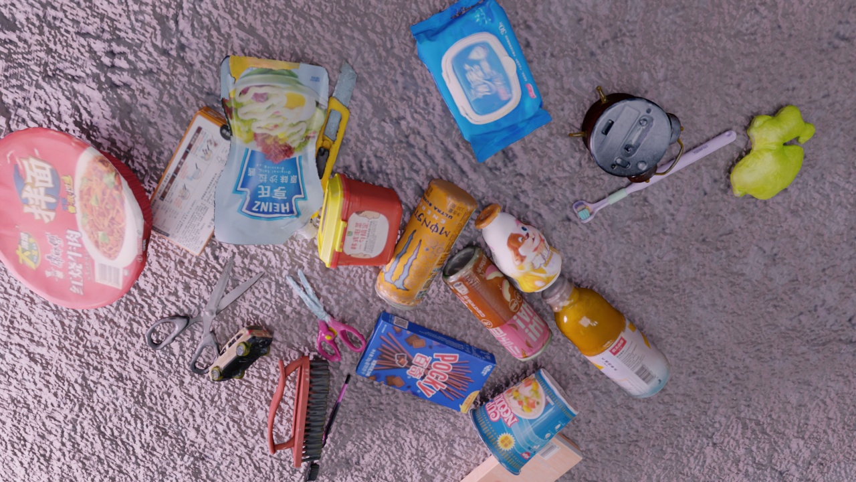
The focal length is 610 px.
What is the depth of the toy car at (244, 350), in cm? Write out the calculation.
Endpoints: (211, 380), (266, 329)
True span ≈ 9.2 cm
Apparent span = √((266 − 211)² + (380 − 329)²) = 75 px
Depth = focal length × true span ÷ apparent span = 610 × 9.2 ÷ 75 = 74.8 cm
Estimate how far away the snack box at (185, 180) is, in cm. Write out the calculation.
Endpoints: (224, 117), (164, 238)
True span ≈ 14.7 cm
Apparent span = √((224 − 164)² + (238 − 117)²) = 135 px
Depth = focal length × true span ÷ apparent span = 610 × 14.7 ÷ 135 = 66.4 cm
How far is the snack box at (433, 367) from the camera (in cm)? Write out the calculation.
Endpoints: (367, 341), (483, 386)
True span ≈ 15.5 cm
Apparent span = √((483 − 367)² + (386 − 341)²) = 124 px
Depth = focal length × true span ÷ apparent span = 610 × 15.5 ÷ 124 = 76.2 cm
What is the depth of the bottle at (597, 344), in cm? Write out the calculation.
Endpoints: (552, 283), (660, 390)
True span ≈ 18.2 cm
Apparent span = √((660 − 552)² + (390 − 283)²) = 152 px
Depth = focal length × true span ÷ apparent span = 610 × 18.2 ÷ 152 = 73.0 cm
